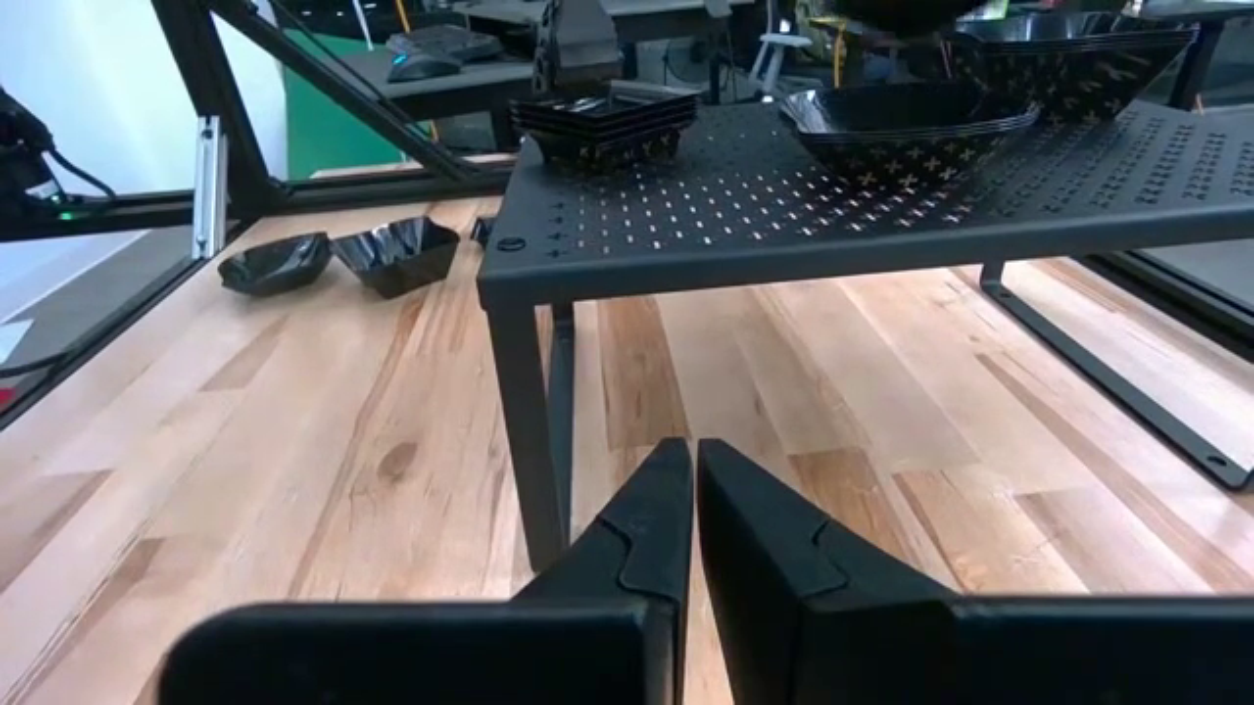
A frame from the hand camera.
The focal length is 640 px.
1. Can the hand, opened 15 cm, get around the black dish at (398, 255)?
yes
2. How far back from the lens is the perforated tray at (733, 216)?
22 cm
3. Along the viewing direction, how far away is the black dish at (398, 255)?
51 cm
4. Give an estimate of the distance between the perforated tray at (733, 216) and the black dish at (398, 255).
37 cm
